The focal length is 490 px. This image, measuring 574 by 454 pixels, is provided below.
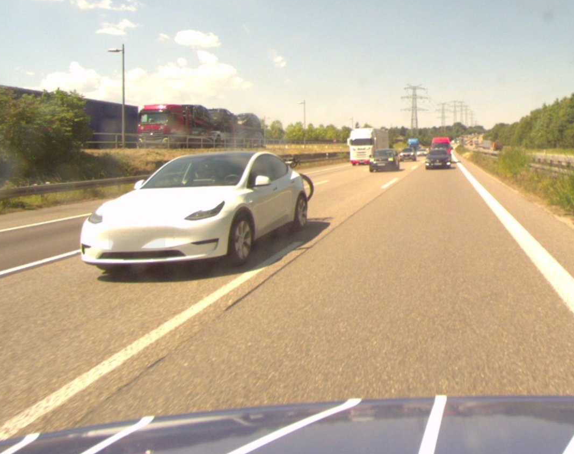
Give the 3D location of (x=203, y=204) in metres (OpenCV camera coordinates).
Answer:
(-1.01, -0.34, 7.43)

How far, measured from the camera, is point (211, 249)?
688 centimetres

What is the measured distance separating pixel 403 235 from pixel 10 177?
19775 millimetres

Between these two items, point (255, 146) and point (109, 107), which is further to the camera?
point (255, 146)

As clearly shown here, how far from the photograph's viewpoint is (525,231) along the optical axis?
28.4 ft

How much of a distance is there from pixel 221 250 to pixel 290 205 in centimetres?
274

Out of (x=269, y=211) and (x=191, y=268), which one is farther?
(x=269, y=211)

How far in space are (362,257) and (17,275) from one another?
511 cm

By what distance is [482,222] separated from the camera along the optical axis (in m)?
9.98

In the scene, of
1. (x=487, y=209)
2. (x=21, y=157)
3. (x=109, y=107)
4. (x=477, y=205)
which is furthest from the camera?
(x=109, y=107)

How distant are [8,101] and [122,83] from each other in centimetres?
991

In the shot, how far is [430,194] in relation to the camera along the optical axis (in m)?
16.4

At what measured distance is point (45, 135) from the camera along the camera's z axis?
23.9m

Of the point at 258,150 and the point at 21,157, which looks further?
the point at 258,150

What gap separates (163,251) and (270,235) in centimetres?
209

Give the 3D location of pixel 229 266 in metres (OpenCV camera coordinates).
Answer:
(-0.63, 0.48, 7.13)

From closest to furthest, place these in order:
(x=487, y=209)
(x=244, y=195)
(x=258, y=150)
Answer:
(x=244, y=195) → (x=487, y=209) → (x=258, y=150)

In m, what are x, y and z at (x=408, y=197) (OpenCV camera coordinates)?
(4.10, -0.92, 16.06)

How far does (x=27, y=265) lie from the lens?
9841 mm

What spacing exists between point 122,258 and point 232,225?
4.18 feet

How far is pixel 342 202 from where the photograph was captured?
52.7 feet

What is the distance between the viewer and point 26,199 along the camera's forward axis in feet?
63.7

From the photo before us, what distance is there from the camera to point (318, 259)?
8.01 m
